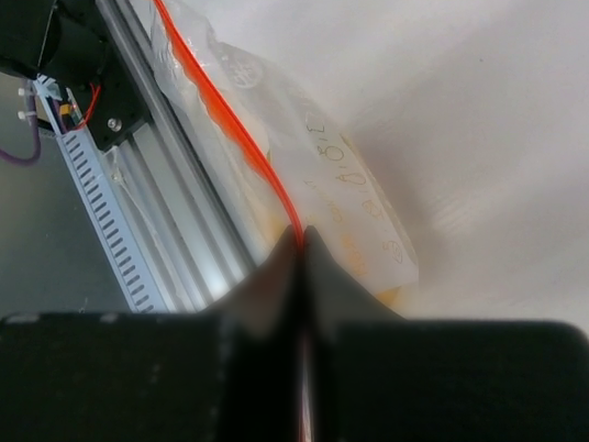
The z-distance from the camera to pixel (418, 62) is 346mm.
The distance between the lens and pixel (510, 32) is 321mm.
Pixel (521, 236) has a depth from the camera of 311mm.
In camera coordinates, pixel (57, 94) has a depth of 492mm.
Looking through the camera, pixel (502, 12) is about 323mm away.
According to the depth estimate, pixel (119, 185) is 452mm from the camera.
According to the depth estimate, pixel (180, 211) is 421mm from the camera.
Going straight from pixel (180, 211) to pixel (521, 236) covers 299mm.
